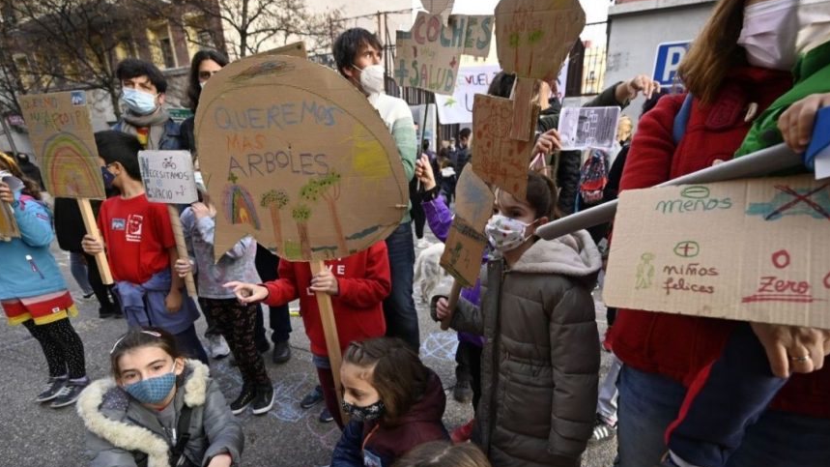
the cardboard protest sign at (298,160) span across - 2 feet
the red puffed jacket at (707,334)–the cardboard protest sign at (298,160) distance - 3 feet
the child in red sweater at (348,304) distance from the wooden sign handle at (330,335) - 1 foot
depth reading for the red puffed jacket at (707,334) - 3 feet
